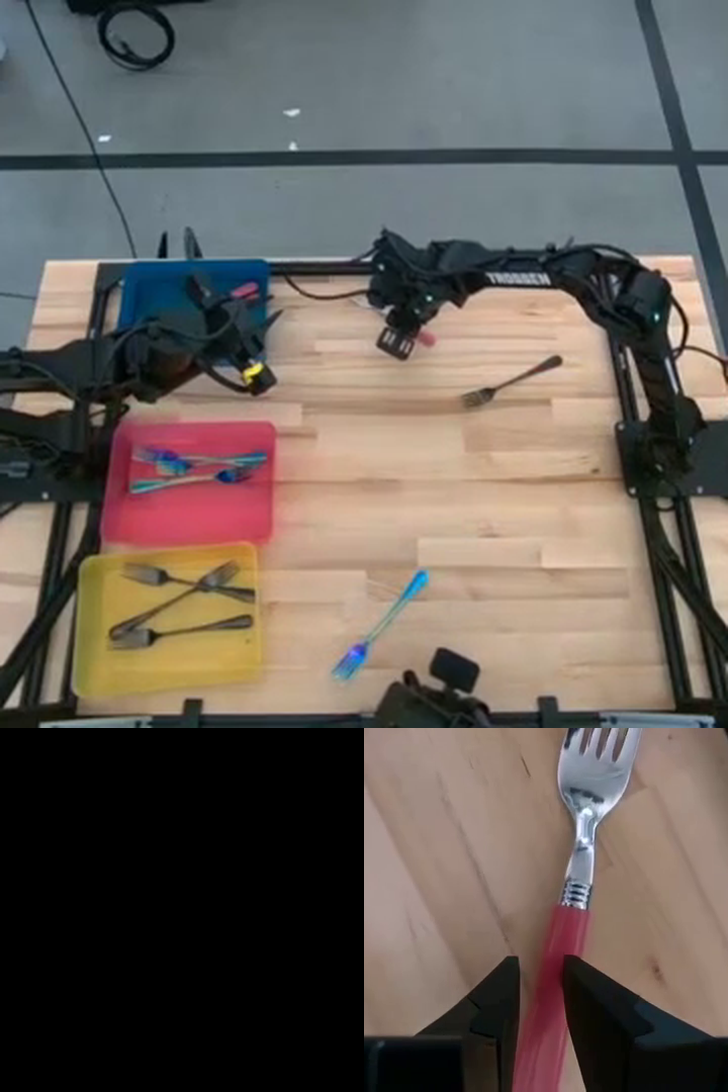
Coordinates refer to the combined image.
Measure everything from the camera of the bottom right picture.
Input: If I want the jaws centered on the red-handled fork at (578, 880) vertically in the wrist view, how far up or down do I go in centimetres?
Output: up by 2.6 cm
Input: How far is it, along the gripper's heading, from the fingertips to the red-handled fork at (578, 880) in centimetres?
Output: 1.4 cm
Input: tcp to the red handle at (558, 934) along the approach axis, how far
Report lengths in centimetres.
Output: 0.6 cm
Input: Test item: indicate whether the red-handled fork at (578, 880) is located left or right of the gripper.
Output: right
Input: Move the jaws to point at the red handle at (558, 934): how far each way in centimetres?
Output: right by 0.5 cm / up by 0.9 cm
